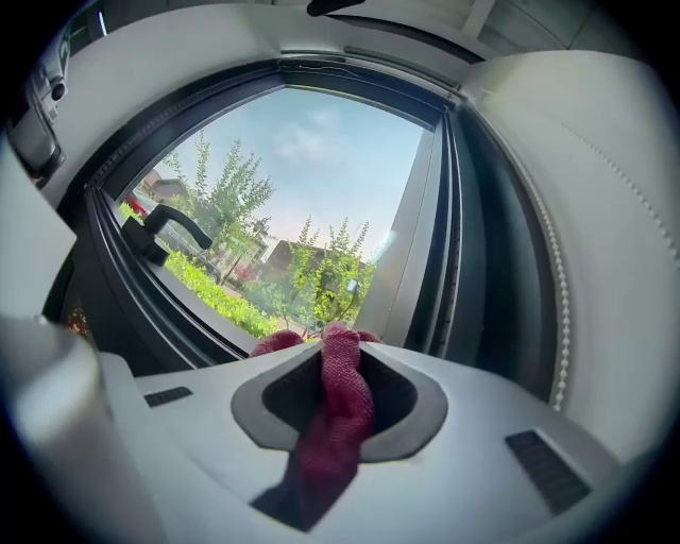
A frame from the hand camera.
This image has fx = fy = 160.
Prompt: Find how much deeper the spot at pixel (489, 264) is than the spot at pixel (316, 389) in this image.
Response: Looks like 2.7 centimetres.

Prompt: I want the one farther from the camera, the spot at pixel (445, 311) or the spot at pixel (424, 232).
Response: The spot at pixel (424, 232), it's more distant.

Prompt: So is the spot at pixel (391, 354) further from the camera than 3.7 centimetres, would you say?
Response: yes

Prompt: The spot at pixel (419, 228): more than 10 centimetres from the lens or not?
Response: yes

